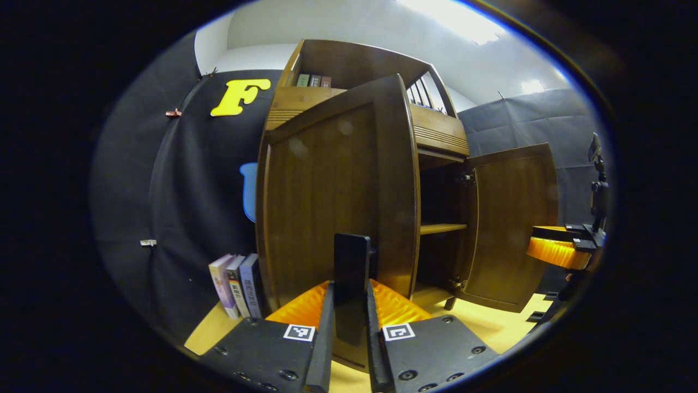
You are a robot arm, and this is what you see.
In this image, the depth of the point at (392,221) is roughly 14.7 cm.
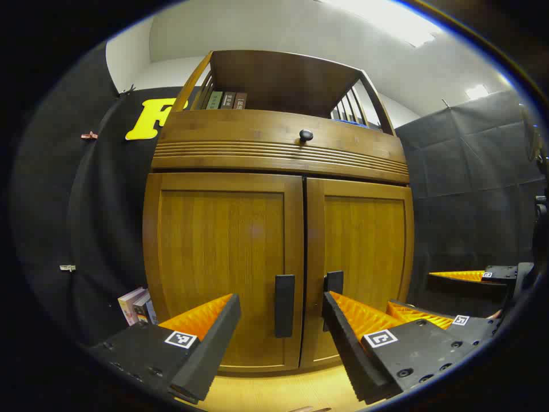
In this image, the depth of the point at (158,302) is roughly 23.6 cm.
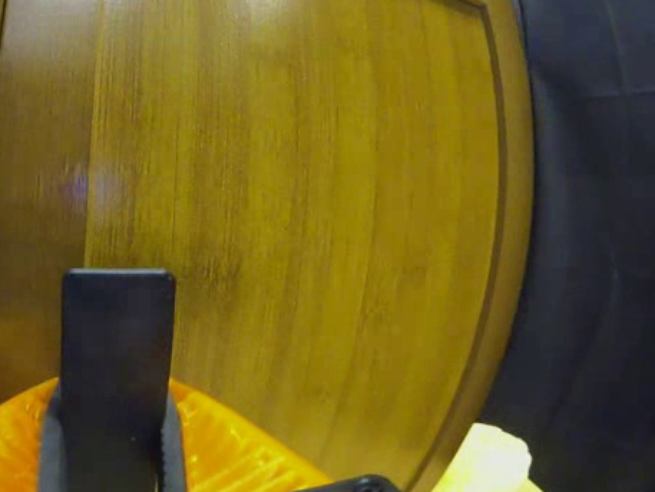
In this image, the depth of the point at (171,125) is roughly 17.2 cm.
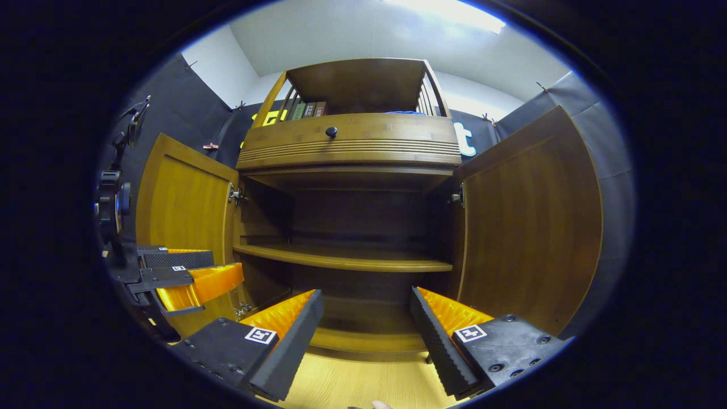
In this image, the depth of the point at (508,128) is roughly 85.7 cm.
